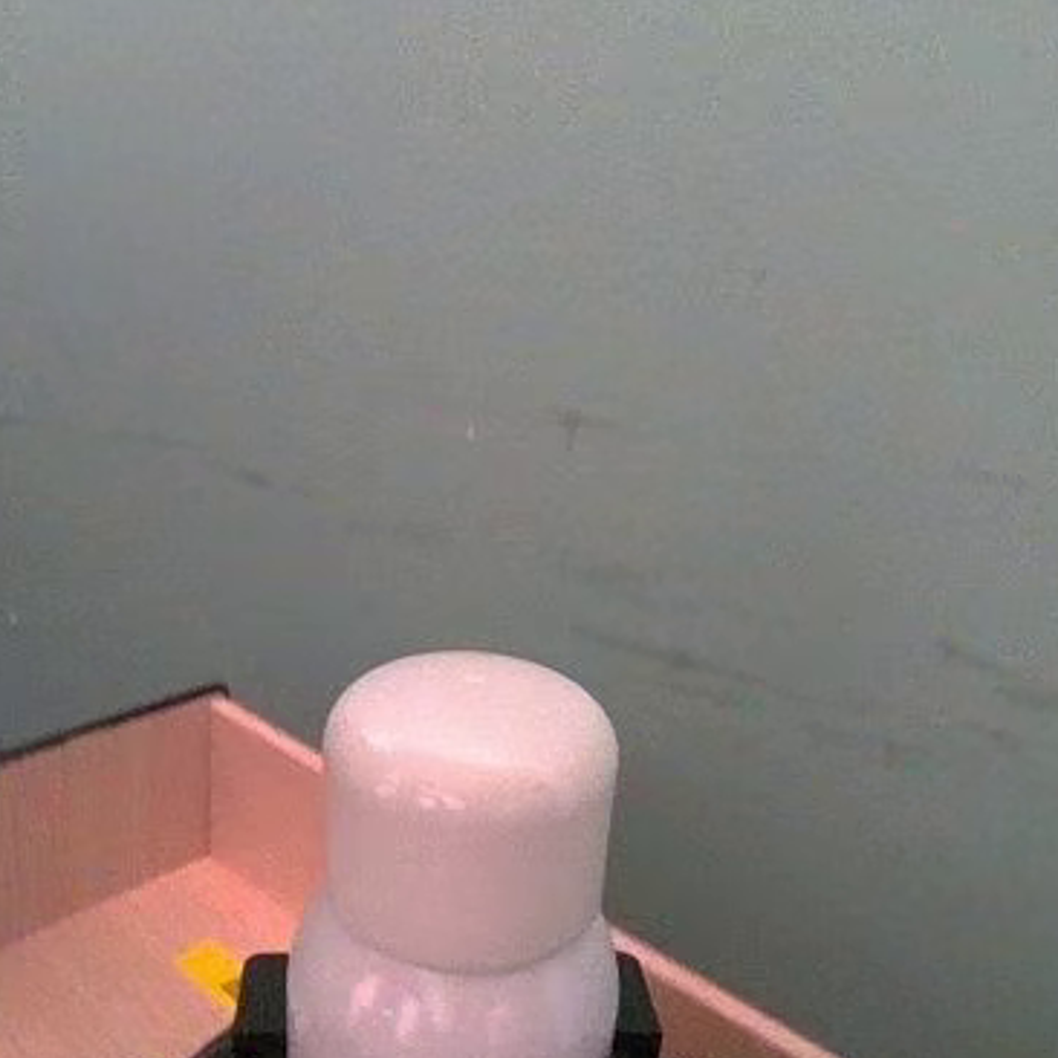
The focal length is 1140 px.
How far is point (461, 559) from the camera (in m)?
0.348
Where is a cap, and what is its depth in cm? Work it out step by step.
Position in the image: (472, 796)
Edge pixels: (471, 654), (471, 969)
Span in the image = 969 − 654 = 315 px
True span ≈ 3.5 cm
Distance from the camera = focal length × true span / span in the image = 1140 × 3.5 / 315 = 12.7 cm
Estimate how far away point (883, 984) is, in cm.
30.1
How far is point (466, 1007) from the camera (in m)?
0.124
